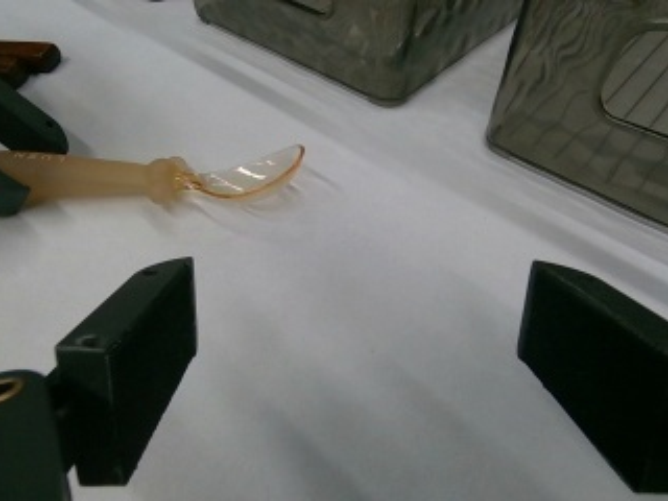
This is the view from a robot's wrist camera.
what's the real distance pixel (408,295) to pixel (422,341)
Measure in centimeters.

~1.6 centimeters

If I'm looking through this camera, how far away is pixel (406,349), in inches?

Close to 5.3 inches.

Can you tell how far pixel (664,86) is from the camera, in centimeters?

Its depth is about 21.0 centimeters.

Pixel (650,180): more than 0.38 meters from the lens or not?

no

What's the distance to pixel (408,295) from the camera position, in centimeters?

Depth: 14.6 centimeters.

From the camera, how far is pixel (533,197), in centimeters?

That's 17.2 centimeters.

